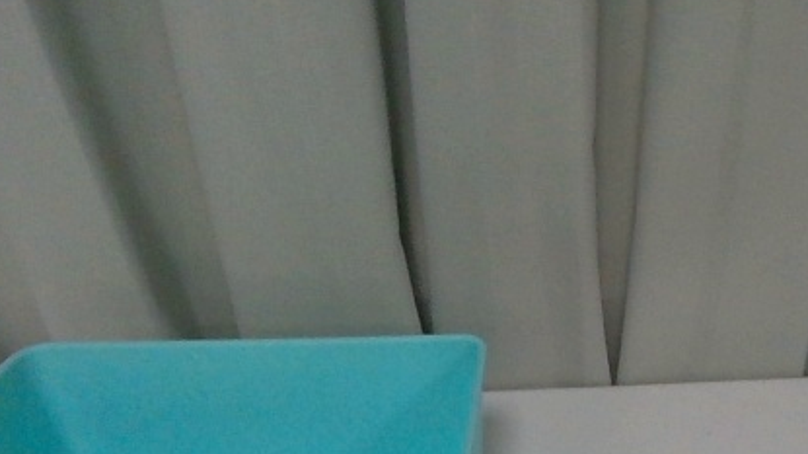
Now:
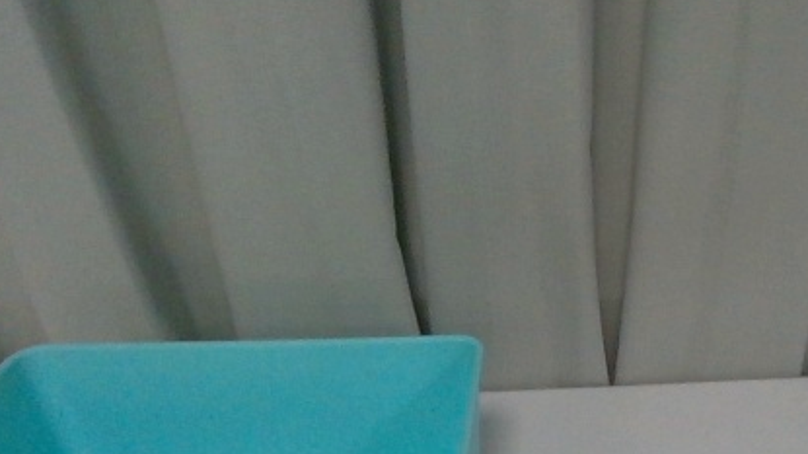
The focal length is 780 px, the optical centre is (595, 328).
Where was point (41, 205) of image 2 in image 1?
[44, 203]
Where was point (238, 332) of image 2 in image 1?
[240, 330]
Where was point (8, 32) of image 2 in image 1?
[12, 30]
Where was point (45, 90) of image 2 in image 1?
[48, 88]
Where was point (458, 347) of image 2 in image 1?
[460, 346]
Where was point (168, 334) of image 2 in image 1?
[170, 332]
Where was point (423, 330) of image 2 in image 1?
[425, 329]
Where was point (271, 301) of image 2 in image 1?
[273, 299]
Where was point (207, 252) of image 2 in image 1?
[209, 250]
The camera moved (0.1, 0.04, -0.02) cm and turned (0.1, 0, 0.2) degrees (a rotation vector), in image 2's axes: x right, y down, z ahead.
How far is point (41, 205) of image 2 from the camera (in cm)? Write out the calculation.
Same point in image 1: (44, 203)
Lens distortion: small
With the camera's turn undone = (44, 203) rotated by (-0.1, 0, -0.2) degrees = (44, 206)
Parallax in x = 44 - 41 = 3 px, too small to triangulate
Depth ≈ 44.2 cm
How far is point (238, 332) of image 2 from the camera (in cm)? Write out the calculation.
Same point in image 1: (240, 330)
Lens distortion: small
With the camera's turn undone = (240, 330) rotated by (-0.1, 0, -0.2) degrees = (240, 333)
Parallax in x = 240 - 238 = 2 px, too small to triangulate
Depth ≈ 50.1 cm
